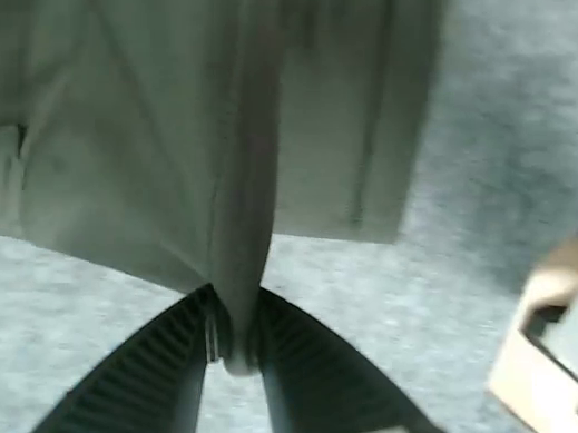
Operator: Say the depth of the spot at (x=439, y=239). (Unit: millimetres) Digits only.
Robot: 201
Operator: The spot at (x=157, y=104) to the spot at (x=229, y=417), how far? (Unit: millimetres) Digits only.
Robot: 149
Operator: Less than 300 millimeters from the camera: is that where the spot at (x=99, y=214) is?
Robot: Yes
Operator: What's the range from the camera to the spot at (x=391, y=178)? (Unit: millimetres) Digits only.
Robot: 189
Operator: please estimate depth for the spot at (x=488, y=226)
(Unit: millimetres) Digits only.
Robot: 199
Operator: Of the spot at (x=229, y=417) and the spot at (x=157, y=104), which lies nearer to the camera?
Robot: spot at (x=157, y=104)
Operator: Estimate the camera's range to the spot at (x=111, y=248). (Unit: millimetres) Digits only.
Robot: 169
